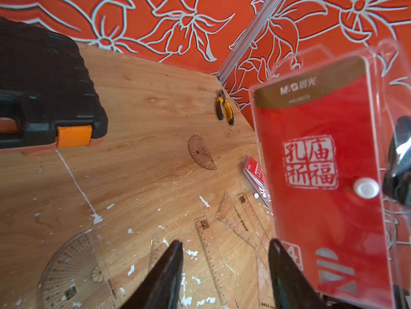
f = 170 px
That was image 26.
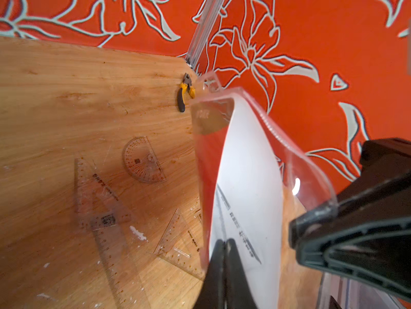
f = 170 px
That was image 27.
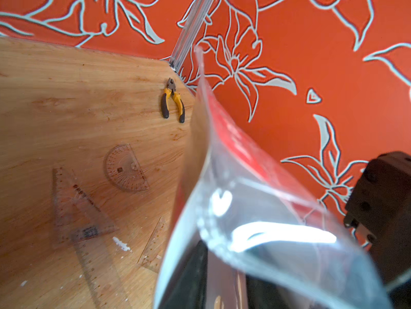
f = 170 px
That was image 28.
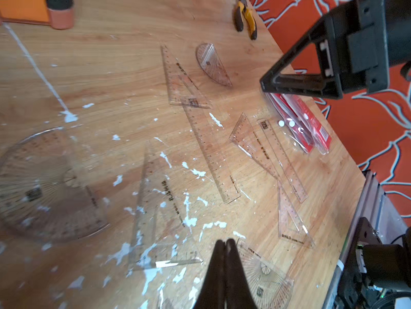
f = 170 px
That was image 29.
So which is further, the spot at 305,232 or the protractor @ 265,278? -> The spot at 305,232
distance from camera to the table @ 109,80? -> 221 mm
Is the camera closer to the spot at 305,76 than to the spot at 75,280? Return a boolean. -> False
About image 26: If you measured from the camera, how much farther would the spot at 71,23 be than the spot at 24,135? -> 171 mm
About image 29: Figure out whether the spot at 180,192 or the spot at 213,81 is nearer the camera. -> The spot at 180,192
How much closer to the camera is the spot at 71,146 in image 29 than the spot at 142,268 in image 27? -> 62 mm
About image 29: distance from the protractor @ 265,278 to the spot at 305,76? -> 228 mm
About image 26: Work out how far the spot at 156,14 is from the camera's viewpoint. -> 454 mm
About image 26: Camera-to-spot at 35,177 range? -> 238 mm
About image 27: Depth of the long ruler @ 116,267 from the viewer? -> 232 mm
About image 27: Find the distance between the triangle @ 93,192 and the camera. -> 268 mm
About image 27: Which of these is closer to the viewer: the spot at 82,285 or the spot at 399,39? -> The spot at 82,285
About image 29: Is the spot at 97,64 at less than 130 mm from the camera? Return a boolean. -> False
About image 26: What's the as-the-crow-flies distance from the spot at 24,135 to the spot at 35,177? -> 53 mm
